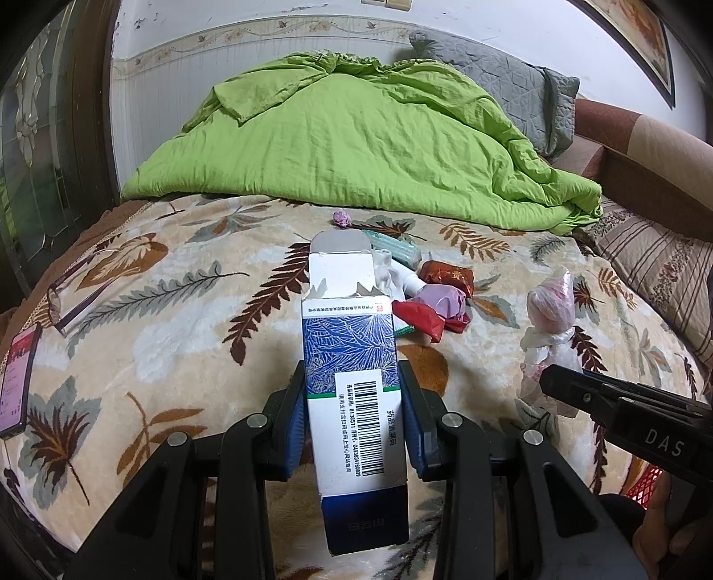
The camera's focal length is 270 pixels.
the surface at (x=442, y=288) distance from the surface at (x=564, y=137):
96.9 centimeters
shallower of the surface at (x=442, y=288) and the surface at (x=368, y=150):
The surface at (x=442, y=288)
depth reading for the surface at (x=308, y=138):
50.5 centimeters
